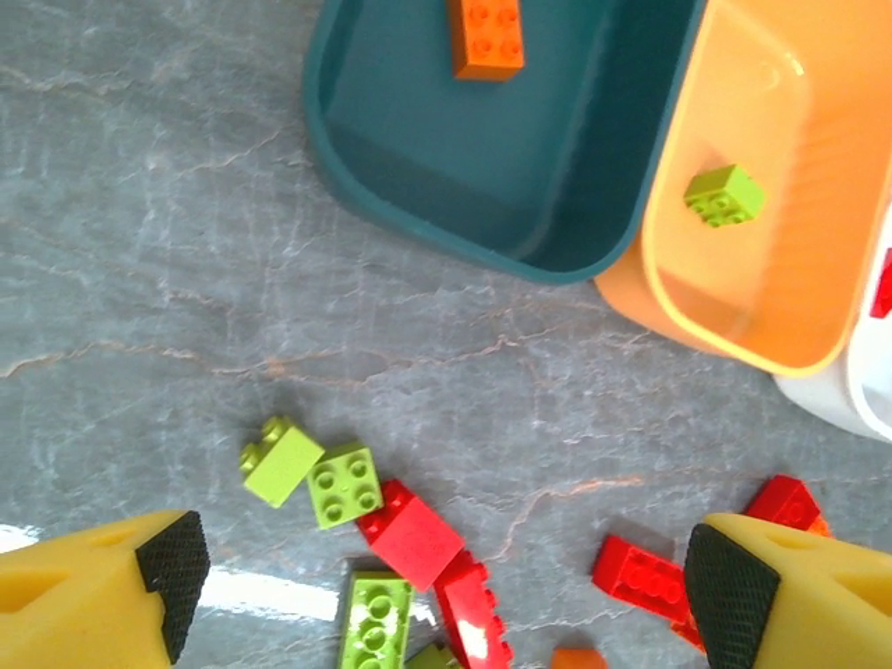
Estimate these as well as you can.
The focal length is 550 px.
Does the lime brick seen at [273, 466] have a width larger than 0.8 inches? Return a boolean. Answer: True
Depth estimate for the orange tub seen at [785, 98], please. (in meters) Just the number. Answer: 0.379
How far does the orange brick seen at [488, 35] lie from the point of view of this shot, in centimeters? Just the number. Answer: 27.6
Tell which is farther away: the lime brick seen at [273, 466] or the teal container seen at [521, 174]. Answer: teal container
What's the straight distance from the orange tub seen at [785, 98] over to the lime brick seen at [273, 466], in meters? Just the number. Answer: 0.410
